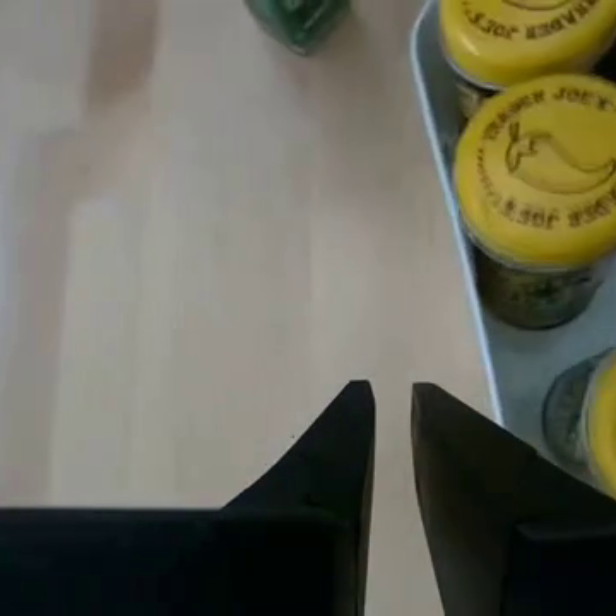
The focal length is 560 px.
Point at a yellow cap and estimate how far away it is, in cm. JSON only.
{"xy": [558, 154], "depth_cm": 13.4}
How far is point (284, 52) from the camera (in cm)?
29.8
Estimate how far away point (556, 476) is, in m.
0.068
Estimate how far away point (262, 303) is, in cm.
27.1
